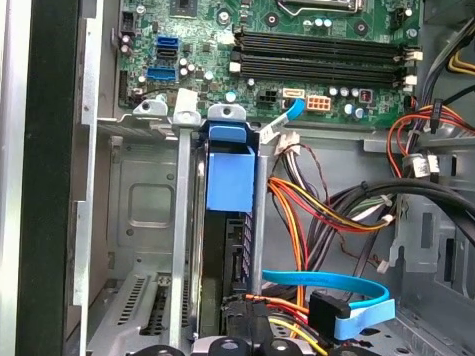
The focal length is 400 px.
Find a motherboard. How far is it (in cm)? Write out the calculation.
Pixel: (254, 14)
Opposite edges: (121, 15), (419, 24)
Span in pixels = √((419 − 121)² + (24 − 15)²) = 298 px
Real span ≈ 24.9 cm
Distance from the camera = focal length × real span / span in pixels = 400 × 24.9 / 298 = 33.4 cm
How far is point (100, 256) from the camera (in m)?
0.29
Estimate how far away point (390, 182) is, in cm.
28.0
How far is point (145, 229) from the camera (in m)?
0.34
